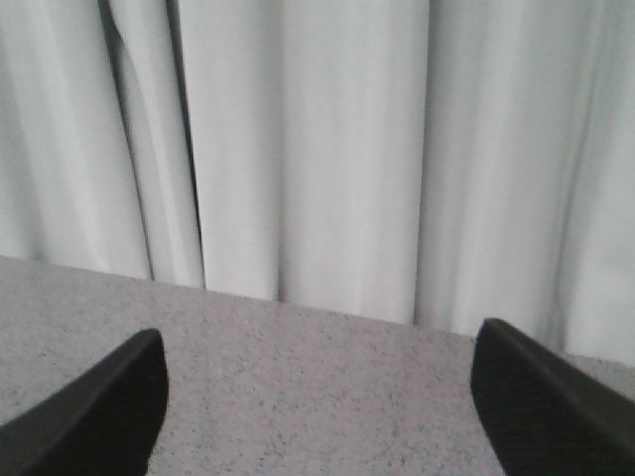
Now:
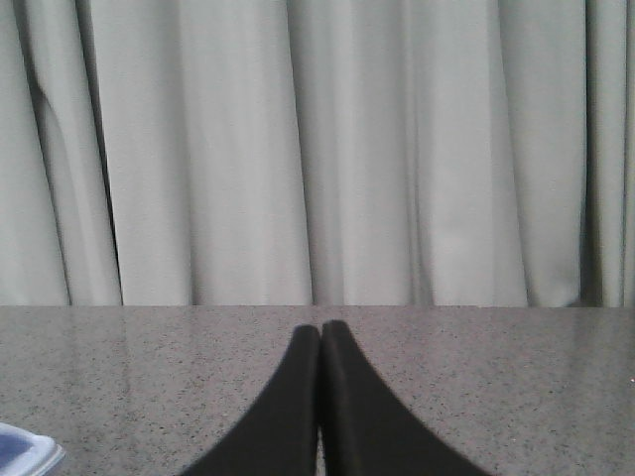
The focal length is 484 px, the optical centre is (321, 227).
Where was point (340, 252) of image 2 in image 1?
[457, 270]
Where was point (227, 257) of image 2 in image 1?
[320, 254]
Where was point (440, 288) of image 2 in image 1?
[579, 331]
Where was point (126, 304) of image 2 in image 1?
[209, 289]
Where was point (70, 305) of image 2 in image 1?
[153, 280]
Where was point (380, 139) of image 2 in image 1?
[539, 141]
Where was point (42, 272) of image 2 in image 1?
[123, 243]
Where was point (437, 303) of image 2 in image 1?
[570, 347]
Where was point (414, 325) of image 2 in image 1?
hidden
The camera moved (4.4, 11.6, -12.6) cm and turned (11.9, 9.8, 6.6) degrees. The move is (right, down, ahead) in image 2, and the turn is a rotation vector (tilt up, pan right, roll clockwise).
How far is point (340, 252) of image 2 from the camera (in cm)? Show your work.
Same point in image 1: (457, 270)
Lens distortion: small
Corrected for the turn = (457, 270) rotated by (-11.9, -9.8, -6.6) degrees = (384, 360)
Shift in y = 360 - 252 = 108 px
Pixels from centre = 360 - 227 = 133 px
Depth = (focal length * move down - pixels from centre * move ahead) / shift = (484 * 11.6 - 133 * (-12.6)) / 108 = (5614.4 - (-1675.8)) / 108 = 7290.2 / 108 = 67.5 cm
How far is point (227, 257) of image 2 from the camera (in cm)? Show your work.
Same point in image 1: (320, 254)
Lens distortion: small
Corrected for the turn = (320, 254) rotated by (-11.9, -9.8, -6.6) degrees = (244, 364)
Shift in y = 364 - 257 = 107 px
Pixels from centre = 364 - 227 = 137 px
Depth = (focal length * move down - pixels from centre * move ahead) / shift = (484 * 11.6 - 137 * (-12.6)) / 107 = (5614.4 - (-1726.2)) / 107 = 7340.6 / 107 = 68.6 cm
